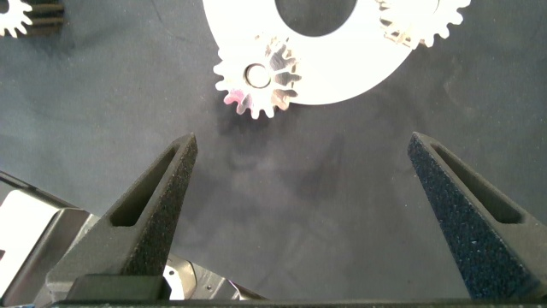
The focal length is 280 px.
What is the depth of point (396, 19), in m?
0.139
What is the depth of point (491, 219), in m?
0.078
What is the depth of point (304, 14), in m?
0.174
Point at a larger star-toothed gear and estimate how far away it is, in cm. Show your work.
Position in the image: (257, 67)
Opposite edges: (246, 42), (270, 116)
Apparent span = √((270 - 246)² + (116 - 42)²) = 78 px
True span ≈ 4.3 cm
Distance = focal length × true span / apparent span = 280 × 4.3 / 78 = 15.4 cm
